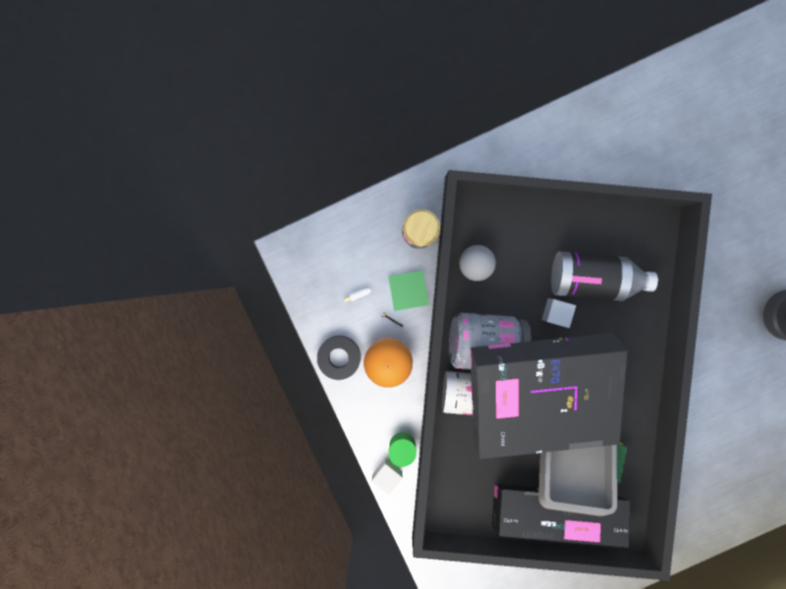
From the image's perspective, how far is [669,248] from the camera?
104.8 centimetres

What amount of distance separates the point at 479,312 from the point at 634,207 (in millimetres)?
303

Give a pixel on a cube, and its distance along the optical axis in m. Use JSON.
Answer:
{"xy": [558, 312], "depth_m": 1.016}

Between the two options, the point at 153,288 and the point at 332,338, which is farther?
the point at 153,288

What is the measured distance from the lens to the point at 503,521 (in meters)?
0.99

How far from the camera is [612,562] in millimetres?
1012

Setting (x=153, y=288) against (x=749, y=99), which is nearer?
(x=749, y=99)

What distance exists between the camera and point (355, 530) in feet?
6.25

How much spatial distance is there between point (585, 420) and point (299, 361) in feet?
3.58

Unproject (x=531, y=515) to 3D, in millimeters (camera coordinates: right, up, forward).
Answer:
(213, -341, 992)

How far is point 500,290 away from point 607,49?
114.1 cm

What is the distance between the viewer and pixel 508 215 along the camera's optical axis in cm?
104.7

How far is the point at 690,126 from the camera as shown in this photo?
1043mm

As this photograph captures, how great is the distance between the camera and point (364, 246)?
1.05 meters

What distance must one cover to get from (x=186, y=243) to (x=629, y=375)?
4.296ft

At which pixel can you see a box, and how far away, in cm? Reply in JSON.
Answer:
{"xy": [555, 524], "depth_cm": 99.0}

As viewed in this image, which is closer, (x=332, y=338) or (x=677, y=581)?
(x=332, y=338)

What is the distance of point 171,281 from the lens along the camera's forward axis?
1.87 meters

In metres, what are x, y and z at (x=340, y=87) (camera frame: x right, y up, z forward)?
(-0.151, 0.594, 1.850)
